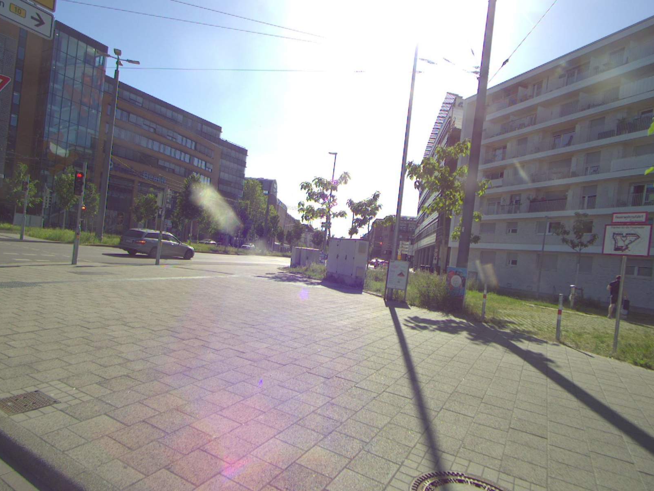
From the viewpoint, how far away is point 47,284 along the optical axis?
343 inches

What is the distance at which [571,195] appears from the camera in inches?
1438

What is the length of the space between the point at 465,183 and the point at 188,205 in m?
26.4

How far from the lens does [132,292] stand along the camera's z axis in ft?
28.9

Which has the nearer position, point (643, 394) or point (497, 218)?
point (643, 394)

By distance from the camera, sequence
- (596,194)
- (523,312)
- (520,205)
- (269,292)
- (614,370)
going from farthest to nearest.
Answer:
(520,205), (596,194), (523,312), (269,292), (614,370)

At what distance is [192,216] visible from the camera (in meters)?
35.2

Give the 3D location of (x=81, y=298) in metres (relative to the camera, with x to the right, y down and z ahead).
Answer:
(-4.68, 0.96, 7.44)

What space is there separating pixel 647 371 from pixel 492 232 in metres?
40.2

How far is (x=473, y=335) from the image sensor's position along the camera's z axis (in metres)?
8.07

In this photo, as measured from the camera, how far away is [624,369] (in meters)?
6.67

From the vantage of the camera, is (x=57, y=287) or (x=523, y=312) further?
(x=523, y=312)

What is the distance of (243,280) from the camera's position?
1434 centimetres

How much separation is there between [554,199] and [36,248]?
131 ft

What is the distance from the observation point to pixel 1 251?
15.1 meters

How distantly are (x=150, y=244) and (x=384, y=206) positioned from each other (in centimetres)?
1855

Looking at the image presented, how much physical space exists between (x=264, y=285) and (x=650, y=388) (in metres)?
10.2

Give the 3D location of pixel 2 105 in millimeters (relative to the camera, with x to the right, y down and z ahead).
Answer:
(-6211, -2575, 7451)

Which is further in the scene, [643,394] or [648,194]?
[648,194]

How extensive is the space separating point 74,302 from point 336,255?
12104 mm

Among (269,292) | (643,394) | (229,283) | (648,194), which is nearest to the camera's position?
(643,394)

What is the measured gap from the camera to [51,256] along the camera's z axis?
52.9ft

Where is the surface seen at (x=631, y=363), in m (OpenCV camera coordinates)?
(5.26, 1.96, 7.23)
